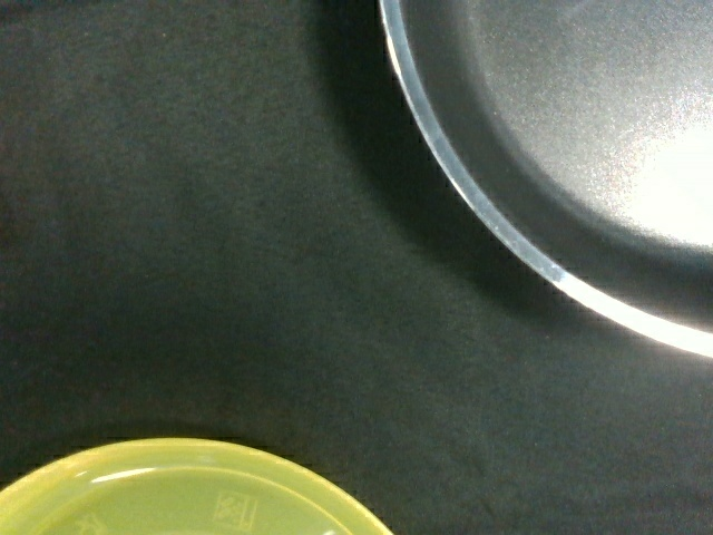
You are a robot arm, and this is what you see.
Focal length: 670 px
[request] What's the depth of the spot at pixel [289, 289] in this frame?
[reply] 22.8 cm
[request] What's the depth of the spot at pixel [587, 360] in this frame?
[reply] 22.6 cm
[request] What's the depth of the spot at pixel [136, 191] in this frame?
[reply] 22.9 cm
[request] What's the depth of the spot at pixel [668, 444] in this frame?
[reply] 22.6 cm
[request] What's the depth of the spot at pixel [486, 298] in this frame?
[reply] 22.7 cm
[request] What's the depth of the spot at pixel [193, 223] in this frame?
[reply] 22.9 cm
